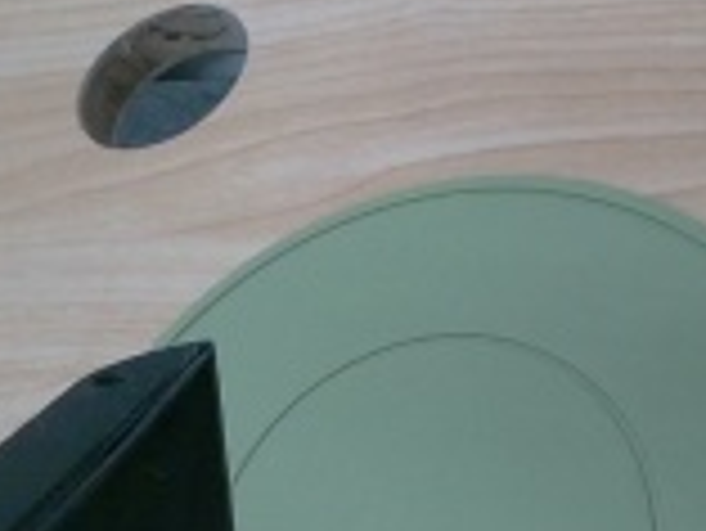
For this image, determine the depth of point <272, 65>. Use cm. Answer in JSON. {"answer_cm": 26.0}
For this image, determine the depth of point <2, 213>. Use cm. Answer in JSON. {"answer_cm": 27.1}
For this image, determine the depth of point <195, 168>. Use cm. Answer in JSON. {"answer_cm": 25.1}
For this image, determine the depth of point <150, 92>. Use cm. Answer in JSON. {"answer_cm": 30.6}
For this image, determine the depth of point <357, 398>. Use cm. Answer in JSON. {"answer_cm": 19.1}
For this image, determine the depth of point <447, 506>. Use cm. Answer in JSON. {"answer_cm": 17.2}
